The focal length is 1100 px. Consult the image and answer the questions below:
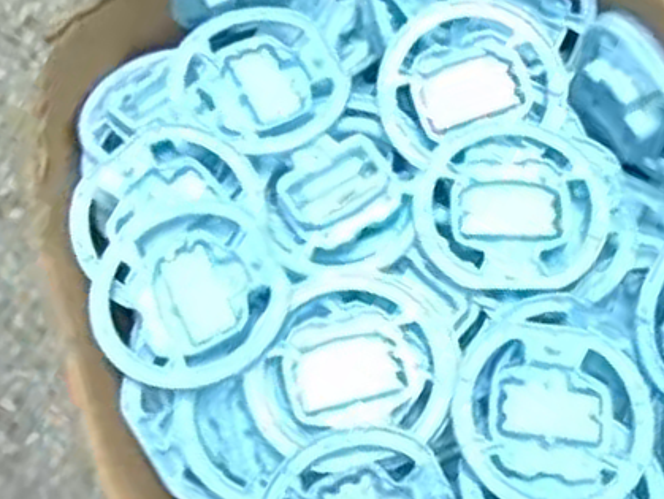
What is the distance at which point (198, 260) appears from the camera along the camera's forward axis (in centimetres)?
59.9

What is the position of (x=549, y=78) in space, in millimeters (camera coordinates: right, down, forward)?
(128, -101, 638)

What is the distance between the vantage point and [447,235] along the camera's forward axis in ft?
1.978

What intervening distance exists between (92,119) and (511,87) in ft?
0.834

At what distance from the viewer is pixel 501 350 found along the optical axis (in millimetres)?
585

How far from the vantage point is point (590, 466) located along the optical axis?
1.846ft

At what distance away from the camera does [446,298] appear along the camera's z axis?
0.597m

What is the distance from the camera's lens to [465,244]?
0.599 m

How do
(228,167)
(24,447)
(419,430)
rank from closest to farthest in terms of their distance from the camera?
(419,430), (228,167), (24,447)

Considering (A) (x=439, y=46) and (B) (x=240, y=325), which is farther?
(A) (x=439, y=46)

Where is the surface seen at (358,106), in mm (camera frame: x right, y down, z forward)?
(16, -84, 646)

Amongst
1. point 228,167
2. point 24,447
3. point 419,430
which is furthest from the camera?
point 24,447

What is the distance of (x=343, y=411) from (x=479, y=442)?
0.234 ft

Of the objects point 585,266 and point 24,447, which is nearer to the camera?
point 585,266

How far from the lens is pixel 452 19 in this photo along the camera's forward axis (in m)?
0.638

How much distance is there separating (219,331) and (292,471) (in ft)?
0.271

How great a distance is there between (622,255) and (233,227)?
0.216 metres

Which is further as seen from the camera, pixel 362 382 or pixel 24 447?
pixel 24 447

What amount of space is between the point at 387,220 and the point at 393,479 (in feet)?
0.471

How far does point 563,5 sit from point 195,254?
27.2cm

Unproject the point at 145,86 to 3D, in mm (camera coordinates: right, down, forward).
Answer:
(-113, -99, 669)

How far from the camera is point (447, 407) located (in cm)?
55.8

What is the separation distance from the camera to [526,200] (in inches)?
23.94
